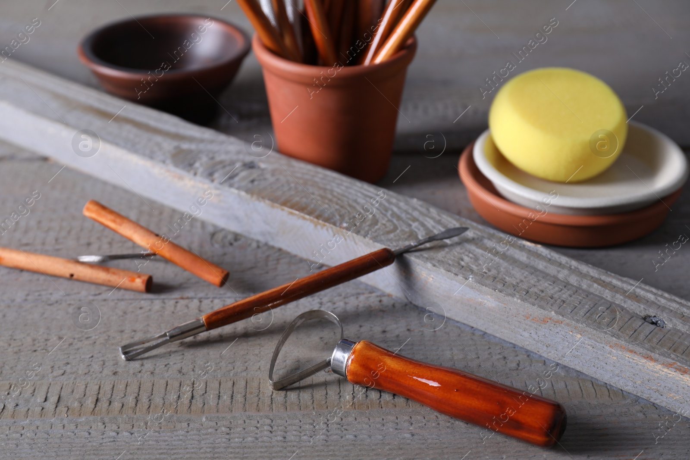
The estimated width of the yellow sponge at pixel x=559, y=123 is 7.4 cm.
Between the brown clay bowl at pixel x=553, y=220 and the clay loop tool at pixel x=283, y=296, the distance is 14.8 cm.
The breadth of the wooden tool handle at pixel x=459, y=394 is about 1.9 cm.
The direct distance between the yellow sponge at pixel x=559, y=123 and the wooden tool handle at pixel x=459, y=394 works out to 17.1 cm.
